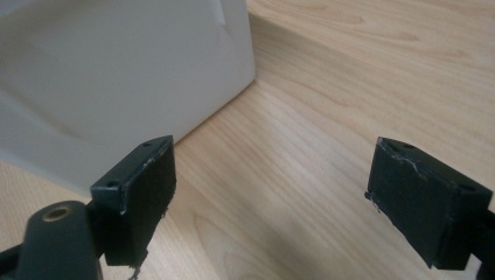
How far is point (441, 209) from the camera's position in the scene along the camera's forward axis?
0.216ft

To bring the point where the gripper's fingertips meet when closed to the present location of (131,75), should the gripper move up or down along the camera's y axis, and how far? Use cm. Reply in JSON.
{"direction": "up", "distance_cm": 4.1}

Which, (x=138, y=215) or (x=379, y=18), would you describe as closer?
(x=138, y=215)

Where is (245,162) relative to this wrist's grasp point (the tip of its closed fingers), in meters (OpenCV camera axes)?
(-0.009, 0.007, 0.058)

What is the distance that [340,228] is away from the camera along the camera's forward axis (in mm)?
138

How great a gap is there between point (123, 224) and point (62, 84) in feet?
0.25

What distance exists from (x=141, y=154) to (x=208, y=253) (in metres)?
0.09

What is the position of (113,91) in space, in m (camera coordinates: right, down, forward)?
(-0.066, -0.024, 0.126)

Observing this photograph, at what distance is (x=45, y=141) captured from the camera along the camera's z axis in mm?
117

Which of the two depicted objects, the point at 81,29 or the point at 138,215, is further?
the point at 81,29

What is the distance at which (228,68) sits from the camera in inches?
6.83

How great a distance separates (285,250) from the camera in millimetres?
137

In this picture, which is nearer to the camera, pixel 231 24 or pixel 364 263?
pixel 364 263

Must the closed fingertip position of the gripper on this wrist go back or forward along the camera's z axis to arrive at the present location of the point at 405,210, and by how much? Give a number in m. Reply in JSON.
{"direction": "back", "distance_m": 0.033}

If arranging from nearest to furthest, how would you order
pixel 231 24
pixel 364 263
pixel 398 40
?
pixel 364 263
pixel 231 24
pixel 398 40

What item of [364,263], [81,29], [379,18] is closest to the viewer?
[81,29]

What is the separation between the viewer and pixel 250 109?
196 millimetres

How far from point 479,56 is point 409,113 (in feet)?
0.26

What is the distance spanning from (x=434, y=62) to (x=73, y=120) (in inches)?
9.47

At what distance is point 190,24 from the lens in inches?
5.27

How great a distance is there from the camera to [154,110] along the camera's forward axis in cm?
15.0

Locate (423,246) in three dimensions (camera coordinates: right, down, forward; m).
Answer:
(0.051, 0.031, 0.073)

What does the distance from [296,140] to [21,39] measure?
0.15m

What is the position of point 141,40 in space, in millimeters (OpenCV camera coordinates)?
(-50, -48, 121)

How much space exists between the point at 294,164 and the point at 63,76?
0.426 ft

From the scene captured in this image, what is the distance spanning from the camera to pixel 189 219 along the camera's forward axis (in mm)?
156

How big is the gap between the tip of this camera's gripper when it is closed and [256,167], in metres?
0.06
